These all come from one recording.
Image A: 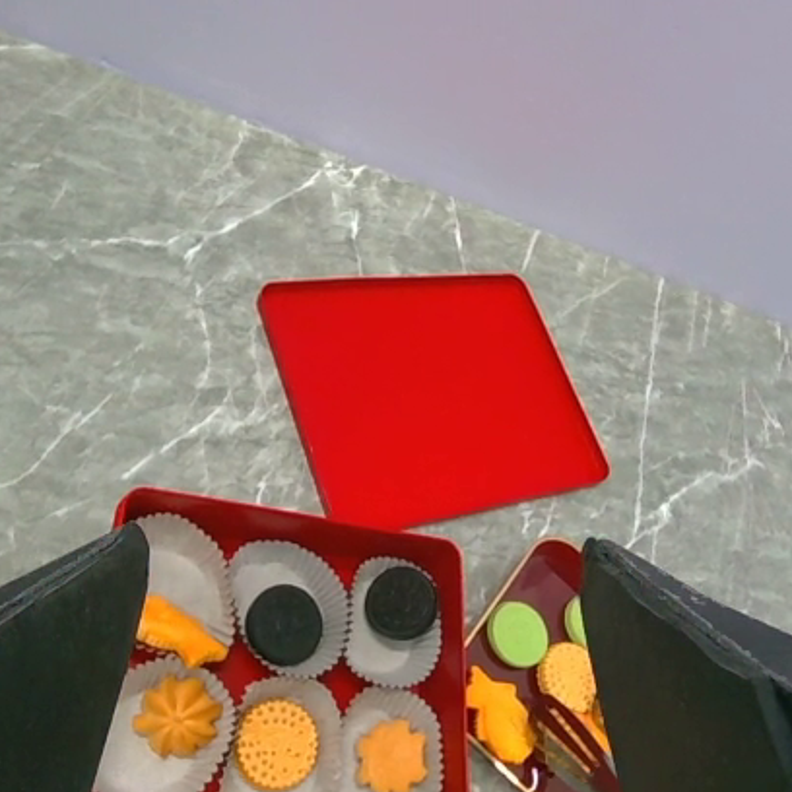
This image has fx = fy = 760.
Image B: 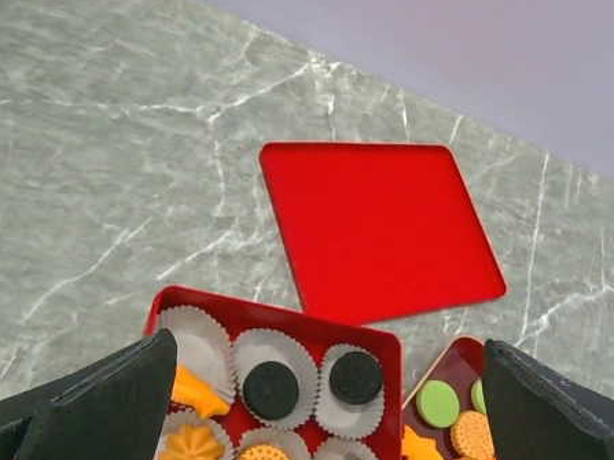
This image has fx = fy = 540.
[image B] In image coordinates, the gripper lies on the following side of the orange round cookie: left.
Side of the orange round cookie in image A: left.
